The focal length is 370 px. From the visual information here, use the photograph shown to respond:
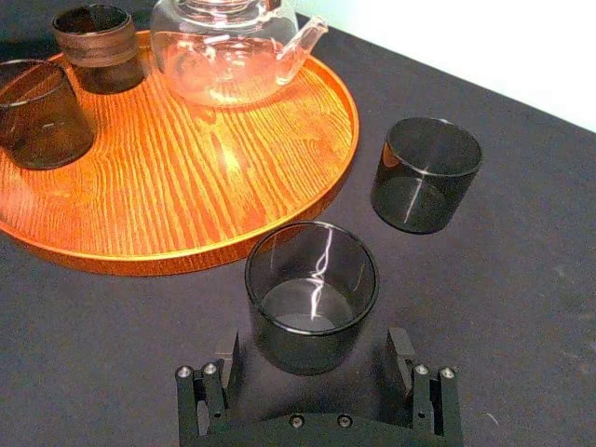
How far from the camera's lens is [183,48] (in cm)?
31.6

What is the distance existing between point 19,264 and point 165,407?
0.468 feet

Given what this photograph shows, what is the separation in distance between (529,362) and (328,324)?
4.67 inches

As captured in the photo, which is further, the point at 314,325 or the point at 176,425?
the point at 314,325

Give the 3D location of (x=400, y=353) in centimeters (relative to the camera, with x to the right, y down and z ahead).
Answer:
(4.5, 5.5, 16.2)

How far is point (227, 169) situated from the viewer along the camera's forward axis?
302 millimetres

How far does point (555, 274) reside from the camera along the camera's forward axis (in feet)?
0.828

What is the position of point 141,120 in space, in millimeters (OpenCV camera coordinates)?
(-148, -101, 339)

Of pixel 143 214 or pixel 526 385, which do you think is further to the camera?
pixel 143 214

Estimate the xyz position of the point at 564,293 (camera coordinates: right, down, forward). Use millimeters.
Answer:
(176, 43, 242)

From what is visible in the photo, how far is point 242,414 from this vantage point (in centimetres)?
18.8

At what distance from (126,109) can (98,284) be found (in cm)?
19.5

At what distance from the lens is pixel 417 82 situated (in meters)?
0.409

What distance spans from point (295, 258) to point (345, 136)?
0.513 feet

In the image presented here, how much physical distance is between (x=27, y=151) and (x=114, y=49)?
128 millimetres

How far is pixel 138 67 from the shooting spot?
1.208ft

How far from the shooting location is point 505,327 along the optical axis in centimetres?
22.5

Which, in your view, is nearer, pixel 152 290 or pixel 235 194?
pixel 152 290

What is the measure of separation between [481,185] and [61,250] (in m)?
0.314

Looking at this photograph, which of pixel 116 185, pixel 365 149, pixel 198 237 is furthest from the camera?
pixel 365 149

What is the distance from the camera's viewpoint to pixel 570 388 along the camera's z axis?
7.99 inches

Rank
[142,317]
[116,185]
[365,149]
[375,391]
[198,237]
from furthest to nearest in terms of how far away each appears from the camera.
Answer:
1. [365,149]
2. [116,185]
3. [198,237]
4. [142,317]
5. [375,391]

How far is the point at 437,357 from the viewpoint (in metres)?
0.212
